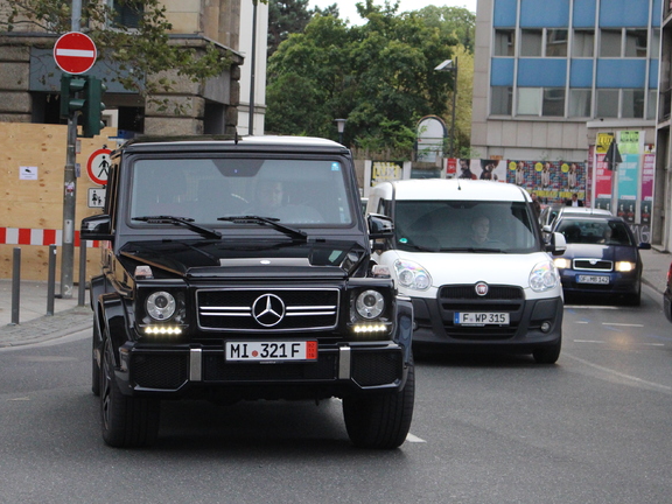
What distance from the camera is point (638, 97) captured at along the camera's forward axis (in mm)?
70626

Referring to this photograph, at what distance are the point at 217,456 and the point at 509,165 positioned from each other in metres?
52.6

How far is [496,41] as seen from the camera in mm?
71217

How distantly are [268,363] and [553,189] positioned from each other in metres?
53.1

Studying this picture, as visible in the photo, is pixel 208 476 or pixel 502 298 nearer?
pixel 208 476

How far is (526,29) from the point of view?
70.5 m

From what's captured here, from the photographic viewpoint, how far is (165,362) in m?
6.84

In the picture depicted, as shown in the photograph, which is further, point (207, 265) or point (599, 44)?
point (599, 44)

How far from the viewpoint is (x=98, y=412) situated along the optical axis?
29.4ft

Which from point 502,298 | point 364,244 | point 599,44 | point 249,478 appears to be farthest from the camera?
point 599,44

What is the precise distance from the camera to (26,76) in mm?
28494

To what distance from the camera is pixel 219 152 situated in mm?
8268

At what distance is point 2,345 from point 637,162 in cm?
3166

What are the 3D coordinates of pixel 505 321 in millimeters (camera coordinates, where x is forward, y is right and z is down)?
(12424, 1661, 679)

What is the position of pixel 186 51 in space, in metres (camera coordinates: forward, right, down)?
(22.42, -2.64, -3.53)

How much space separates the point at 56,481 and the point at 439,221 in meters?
7.83

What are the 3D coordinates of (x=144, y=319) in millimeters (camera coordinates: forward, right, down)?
(6926, -1046, 366)

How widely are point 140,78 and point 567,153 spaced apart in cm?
5061

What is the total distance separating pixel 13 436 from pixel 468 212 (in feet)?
23.1

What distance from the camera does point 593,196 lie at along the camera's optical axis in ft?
137

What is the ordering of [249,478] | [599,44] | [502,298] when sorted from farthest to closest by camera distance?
[599,44] > [502,298] > [249,478]

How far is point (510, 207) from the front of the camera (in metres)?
13.8

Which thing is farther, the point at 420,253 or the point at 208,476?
the point at 420,253
